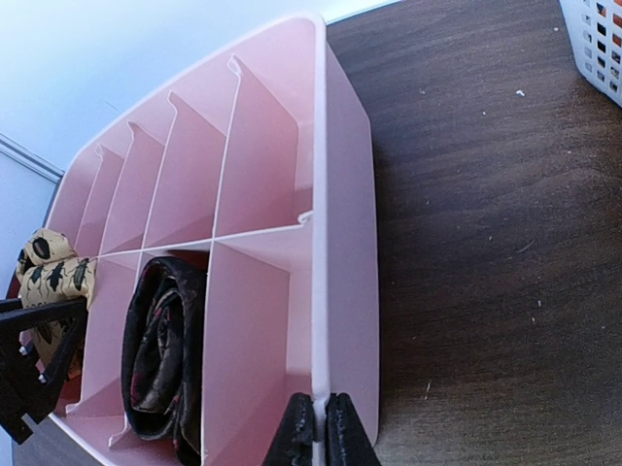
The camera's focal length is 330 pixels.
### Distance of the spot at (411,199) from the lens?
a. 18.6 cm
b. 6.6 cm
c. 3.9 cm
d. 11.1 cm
a

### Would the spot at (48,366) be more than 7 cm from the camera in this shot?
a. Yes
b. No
a

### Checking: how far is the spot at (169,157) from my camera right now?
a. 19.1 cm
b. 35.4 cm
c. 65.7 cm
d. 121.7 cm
a

